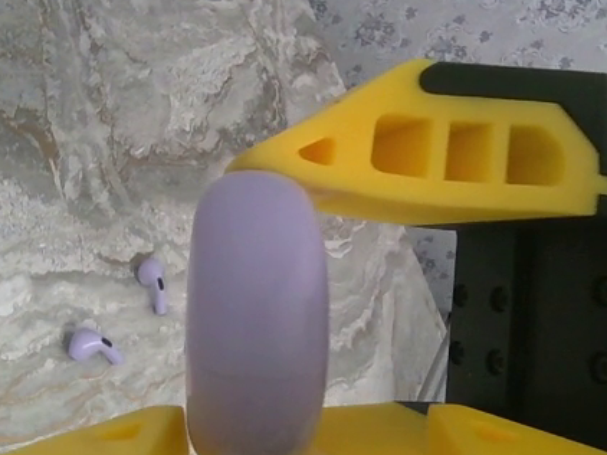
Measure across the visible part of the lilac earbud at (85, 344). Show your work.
True size ≈ 2.3 cm
Edges: (70, 343), (113, 346)
Size in pixels = √((113 - 70)² + (346 - 343)²) = 43 px
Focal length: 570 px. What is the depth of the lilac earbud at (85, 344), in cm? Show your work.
Distance = focal length × true size / size in pixels = 570 × 2.3 / 43 = 30.5 cm
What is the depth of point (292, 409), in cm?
7.8
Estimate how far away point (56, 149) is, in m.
0.307
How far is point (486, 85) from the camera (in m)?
0.098
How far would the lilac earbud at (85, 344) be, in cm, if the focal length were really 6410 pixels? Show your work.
Distance = focal length × true size / size in pixels = 6410 × 2.3 / 43 = 342.9 cm
